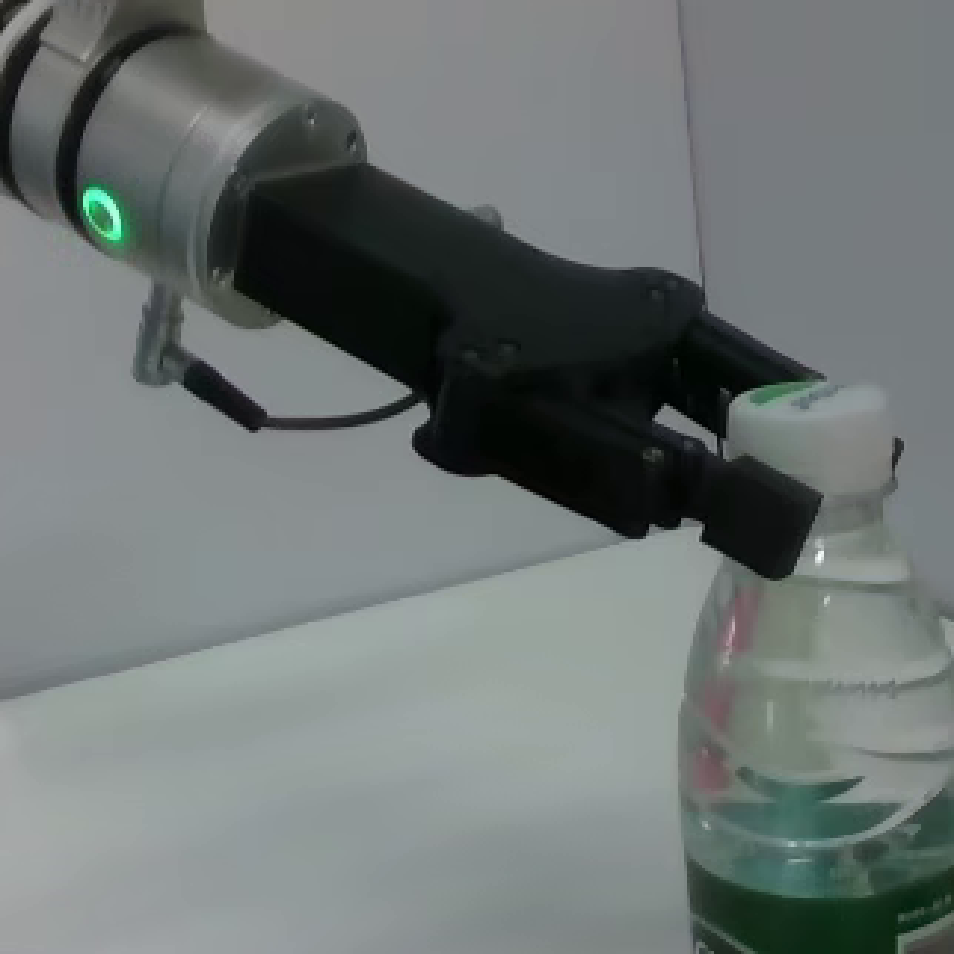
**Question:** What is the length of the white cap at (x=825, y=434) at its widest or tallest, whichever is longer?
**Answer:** 0.032 m

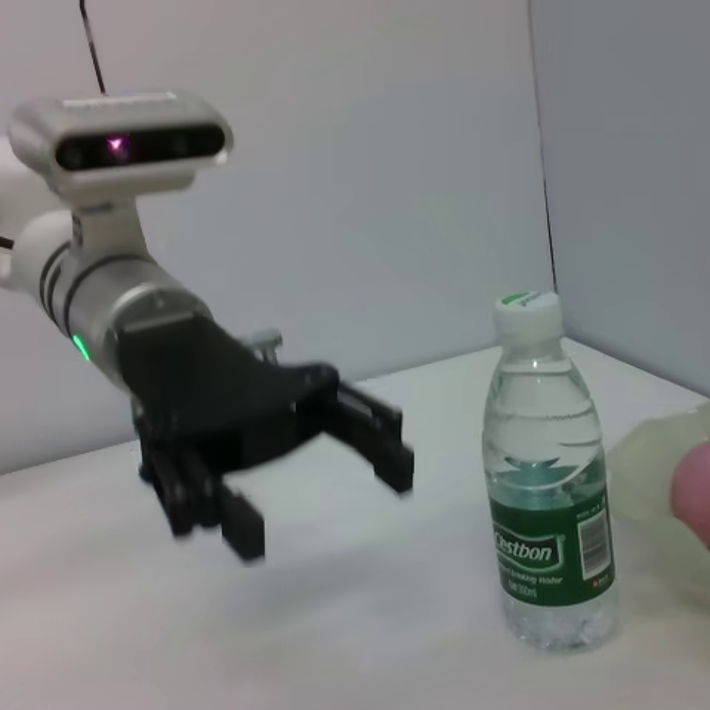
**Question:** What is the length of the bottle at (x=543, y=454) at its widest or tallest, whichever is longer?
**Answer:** 0.182 m

